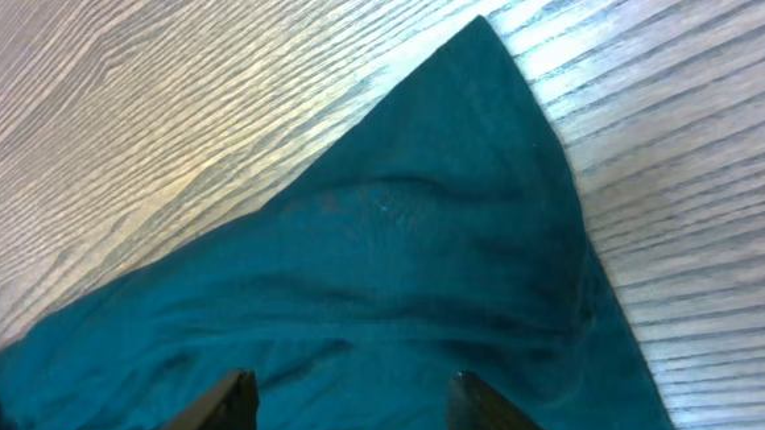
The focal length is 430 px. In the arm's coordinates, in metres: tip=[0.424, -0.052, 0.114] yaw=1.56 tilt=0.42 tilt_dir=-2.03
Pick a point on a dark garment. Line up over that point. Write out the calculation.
Dark garment: at (410, 272)
Spot straight below the gripper: (444, 253)
Gap right in the picture ~ -0.016 m
Gap up in the picture ~ -0.011 m
Picture right, in the arm's axes = (cos(yaw), sin(yaw)) = (cos(1.56), sin(1.56)) = (0.011, 1.000)
Picture up, in the arm's axes = (-sin(yaw), cos(yaw)) = (-1.000, 0.011)
Move = gap right * picture right + gap up * picture up = -0.016 * (0.011, 1.000) + (-0.011) * (-1.000, 0.011) = (0.011, -0.016) m
New position = tip + move = (0.424, -0.052) + (0.011, -0.016) = (0.435, -0.068) m
Distance to move = sqrt(0.011**2 + (-0.016)**2) = 0.019 m
Lined up already (within 0.02 m)? 0.019 < 0.02, so yes
